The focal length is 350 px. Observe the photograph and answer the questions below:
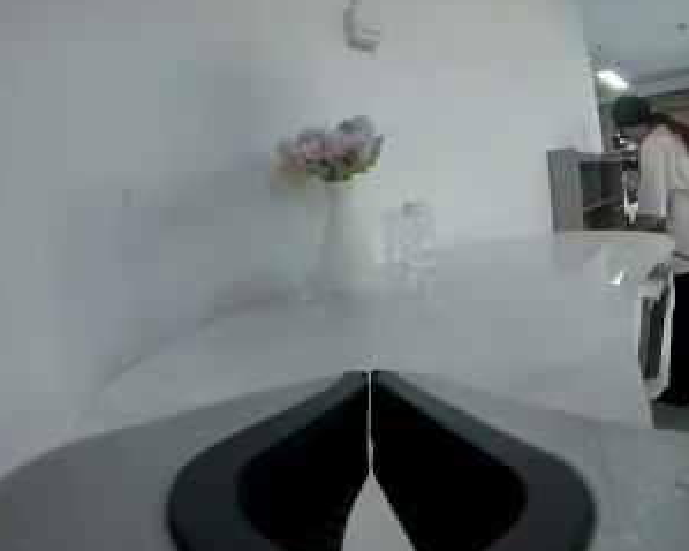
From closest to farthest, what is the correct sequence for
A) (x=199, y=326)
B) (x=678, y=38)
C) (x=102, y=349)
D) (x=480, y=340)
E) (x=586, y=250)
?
(x=480, y=340), (x=102, y=349), (x=199, y=326), (x=586, y=250), (x=678, y=38)

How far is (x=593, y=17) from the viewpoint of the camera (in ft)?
7.953

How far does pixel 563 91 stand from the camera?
1.403 metres

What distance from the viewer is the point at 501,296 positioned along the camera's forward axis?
0.511 metres

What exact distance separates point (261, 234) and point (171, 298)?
0.645 ft

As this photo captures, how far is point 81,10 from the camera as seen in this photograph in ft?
1.304

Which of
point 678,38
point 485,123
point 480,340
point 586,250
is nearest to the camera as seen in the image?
point 480,340

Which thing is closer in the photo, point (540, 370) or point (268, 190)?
point (540, 370)

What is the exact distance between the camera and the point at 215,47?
1.764 feet

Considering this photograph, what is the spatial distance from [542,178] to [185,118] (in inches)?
53.02

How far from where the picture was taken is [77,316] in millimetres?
488

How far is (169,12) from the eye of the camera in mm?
478

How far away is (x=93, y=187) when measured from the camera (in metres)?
0.475

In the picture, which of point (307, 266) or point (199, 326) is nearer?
point (199, 326)

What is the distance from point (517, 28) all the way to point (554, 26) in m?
0.530

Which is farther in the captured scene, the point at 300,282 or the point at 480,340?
the point at 300,282

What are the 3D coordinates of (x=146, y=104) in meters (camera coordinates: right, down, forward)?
(-0.338, -0.269, 0.496)

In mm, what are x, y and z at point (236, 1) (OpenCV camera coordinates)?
(-227, -525, 537)

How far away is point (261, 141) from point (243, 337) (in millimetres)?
364

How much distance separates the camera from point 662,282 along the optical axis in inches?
44.23

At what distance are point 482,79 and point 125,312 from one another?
118.9cm

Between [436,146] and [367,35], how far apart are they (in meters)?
0.356

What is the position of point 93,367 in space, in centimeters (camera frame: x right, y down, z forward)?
(-40.1, 16.1, 50.8)
